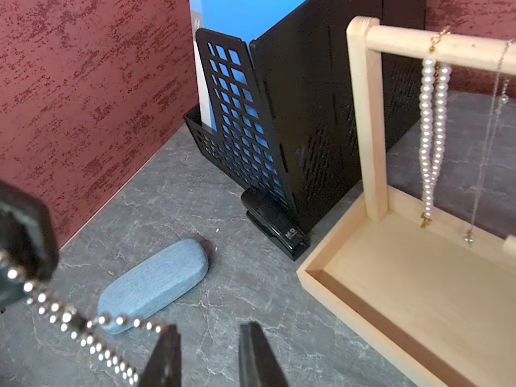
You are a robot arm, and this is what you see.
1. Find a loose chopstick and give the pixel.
can't see any loose chopstick
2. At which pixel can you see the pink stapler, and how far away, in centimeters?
pink stapler not found
3. In the direction the gripper is pointing, how far off is the black stapler (centimeters)? Leave out the unit.
28.4
